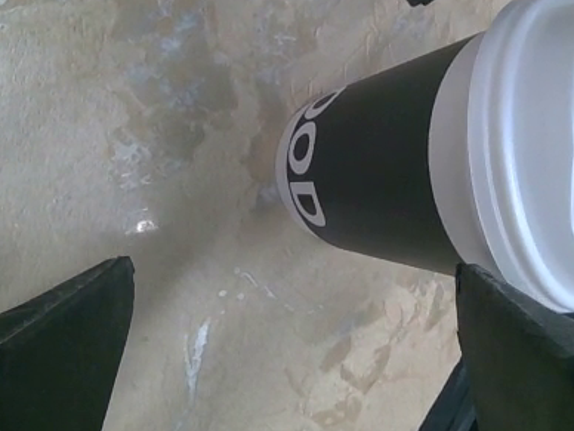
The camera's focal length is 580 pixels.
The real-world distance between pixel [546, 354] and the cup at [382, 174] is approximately 8.6 centimetres.
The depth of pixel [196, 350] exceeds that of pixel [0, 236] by 3.6 centimetres.
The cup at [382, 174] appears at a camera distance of 16.5 centimetres.
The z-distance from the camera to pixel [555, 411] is 8.5 centimetres.
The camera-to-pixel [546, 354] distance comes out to 8.8 centimetres.
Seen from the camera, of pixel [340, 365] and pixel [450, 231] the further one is pixel [340, 365].
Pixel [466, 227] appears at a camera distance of 14.2 centimetres.
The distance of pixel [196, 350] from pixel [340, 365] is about 7.0 centimetres.
